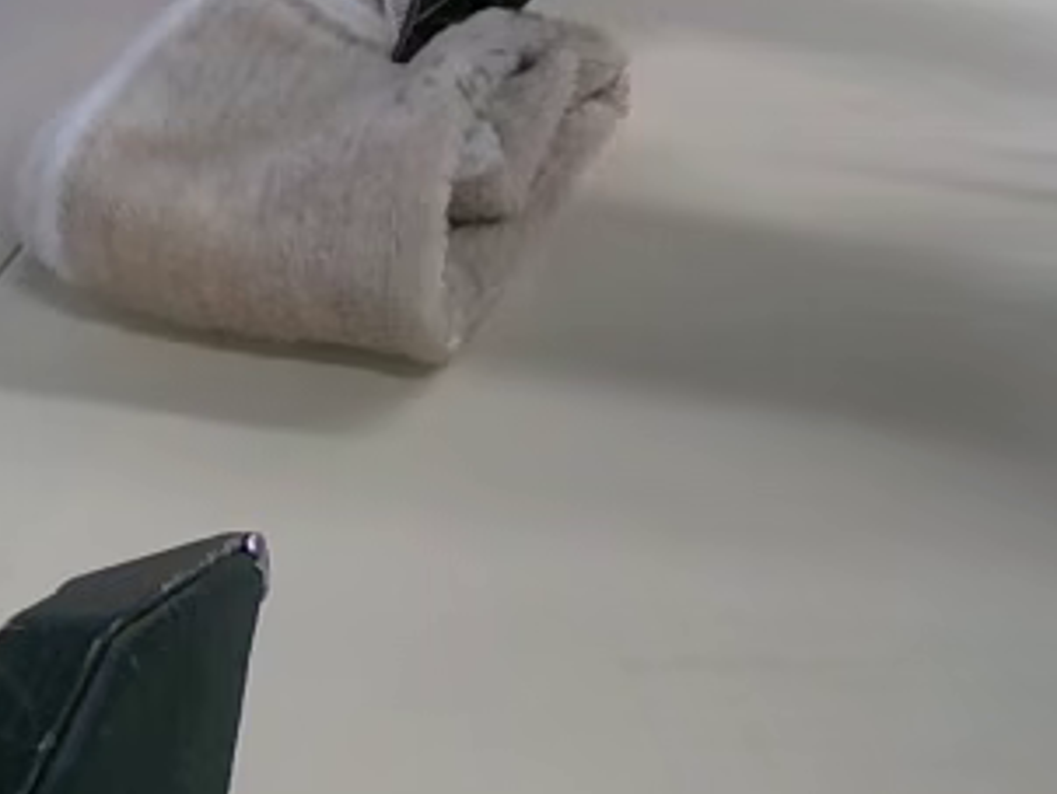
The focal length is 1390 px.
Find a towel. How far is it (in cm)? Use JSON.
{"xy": [260, 180], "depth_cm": 33.3}
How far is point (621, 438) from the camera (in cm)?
32.2
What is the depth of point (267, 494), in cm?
30.7
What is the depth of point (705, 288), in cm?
36.4
